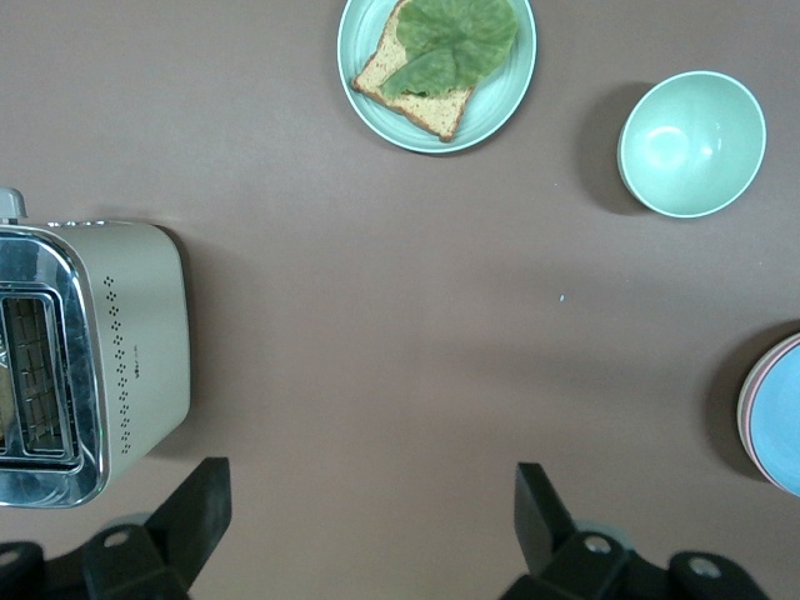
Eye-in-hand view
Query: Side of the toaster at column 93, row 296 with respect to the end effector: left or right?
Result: left
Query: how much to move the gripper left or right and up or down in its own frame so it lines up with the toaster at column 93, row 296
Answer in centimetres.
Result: left 24.8 centimetres and up 4.9 centimetres
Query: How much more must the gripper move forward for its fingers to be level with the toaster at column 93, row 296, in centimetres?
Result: approximately 23.9 centimetres
